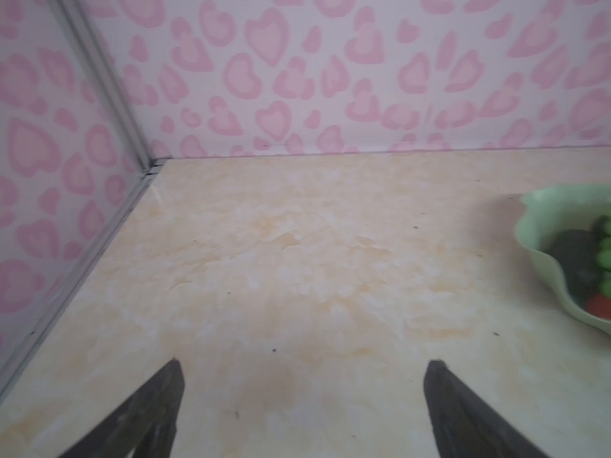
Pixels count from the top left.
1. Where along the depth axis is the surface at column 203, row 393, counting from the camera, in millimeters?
Estimated at 243 millimeters.
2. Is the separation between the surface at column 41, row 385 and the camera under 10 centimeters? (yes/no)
No
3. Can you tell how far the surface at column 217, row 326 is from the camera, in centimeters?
Approximately 28.6 centimeters.
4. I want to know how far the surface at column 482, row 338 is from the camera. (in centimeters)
Close to 26.9 centimeters.
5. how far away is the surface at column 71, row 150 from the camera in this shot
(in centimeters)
40.9 centimeters from the camera.
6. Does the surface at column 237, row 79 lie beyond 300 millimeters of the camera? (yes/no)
Yes
